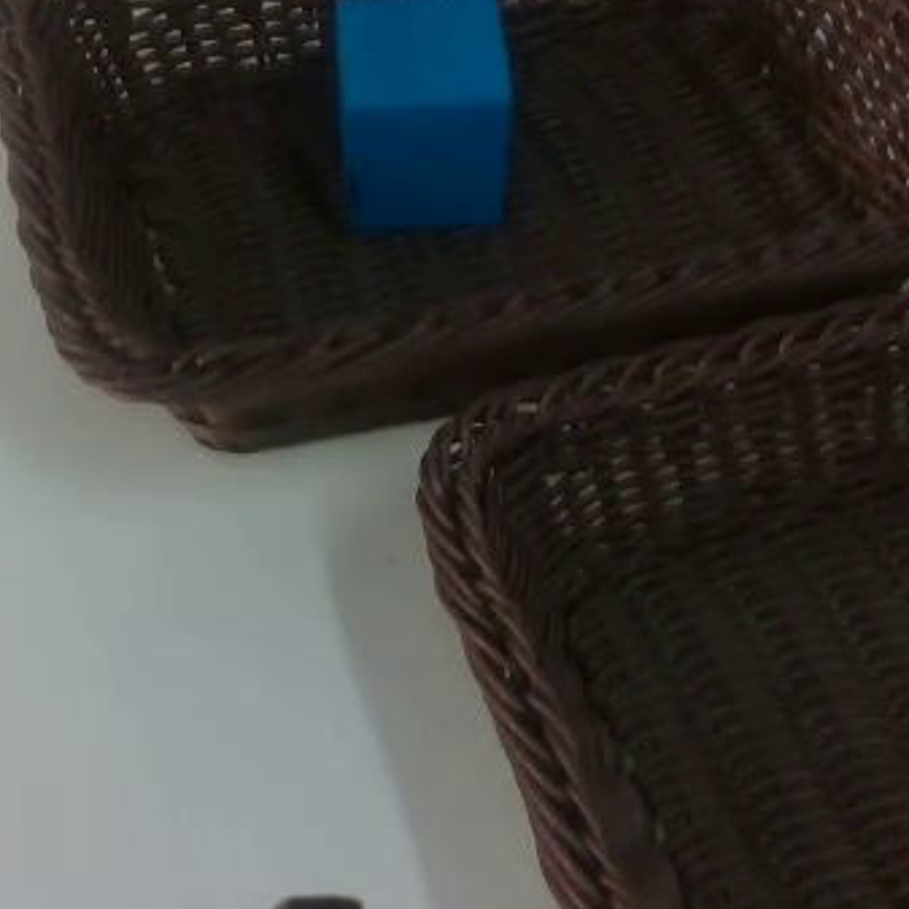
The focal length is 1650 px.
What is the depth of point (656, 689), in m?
0.44
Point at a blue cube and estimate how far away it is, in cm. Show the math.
Location: (422, 106)
Opposite edges: (341, 112), (511, 105)
Span in pixels = √((511 - 341)² + (112 - 105)²) = 170 px
Actual span ≈ 4.9 cm
Depth = focal length · actual span / span in pixels = 1650 · 4.9 / 170 = 47.6 cm
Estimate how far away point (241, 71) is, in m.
0.55
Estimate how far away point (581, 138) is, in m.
0.55
